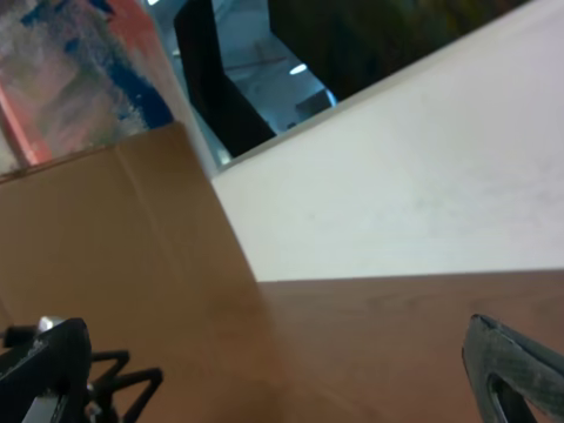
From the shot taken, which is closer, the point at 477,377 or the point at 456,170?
the point at 477,377

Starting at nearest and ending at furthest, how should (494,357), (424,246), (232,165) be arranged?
(494,357) < (424,246) < (232,165)

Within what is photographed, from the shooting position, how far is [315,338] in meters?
0.698

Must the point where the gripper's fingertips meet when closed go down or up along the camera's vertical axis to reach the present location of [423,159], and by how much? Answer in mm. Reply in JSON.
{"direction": "up", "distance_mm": 122}

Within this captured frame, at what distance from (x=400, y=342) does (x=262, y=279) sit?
0.616 meters

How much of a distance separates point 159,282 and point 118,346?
6.77 inches

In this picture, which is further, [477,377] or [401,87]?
[401,87]

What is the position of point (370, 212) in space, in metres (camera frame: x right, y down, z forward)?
(0.177, 0.001, 0.768)

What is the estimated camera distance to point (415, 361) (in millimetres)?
520

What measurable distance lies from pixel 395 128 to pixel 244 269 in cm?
65.7

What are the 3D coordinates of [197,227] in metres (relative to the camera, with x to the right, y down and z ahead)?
(-0.234, 0.044, 1.060)

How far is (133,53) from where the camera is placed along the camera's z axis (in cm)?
96.4

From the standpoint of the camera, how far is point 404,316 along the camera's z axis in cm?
63.8

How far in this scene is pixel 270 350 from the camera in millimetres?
727

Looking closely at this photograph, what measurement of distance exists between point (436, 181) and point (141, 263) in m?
0.690

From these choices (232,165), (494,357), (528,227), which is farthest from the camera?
(232,165)

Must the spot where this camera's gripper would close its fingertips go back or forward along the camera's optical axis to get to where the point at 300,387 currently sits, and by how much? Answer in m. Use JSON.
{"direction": "forward", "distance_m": 0.480}

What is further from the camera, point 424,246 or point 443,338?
point 424,246

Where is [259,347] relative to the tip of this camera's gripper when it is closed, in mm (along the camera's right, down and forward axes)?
(-44, 238, 668)

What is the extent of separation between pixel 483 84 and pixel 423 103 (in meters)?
0.091

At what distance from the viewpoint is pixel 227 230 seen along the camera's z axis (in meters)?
1.128

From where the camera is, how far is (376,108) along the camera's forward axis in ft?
2.202

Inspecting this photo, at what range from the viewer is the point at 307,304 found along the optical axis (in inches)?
33.86

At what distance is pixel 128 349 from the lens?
873 mm

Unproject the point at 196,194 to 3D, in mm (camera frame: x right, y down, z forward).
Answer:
(-240, -48, 1069)

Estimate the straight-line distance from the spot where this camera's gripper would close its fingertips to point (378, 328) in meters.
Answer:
0.587

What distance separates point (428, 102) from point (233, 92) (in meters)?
0.592
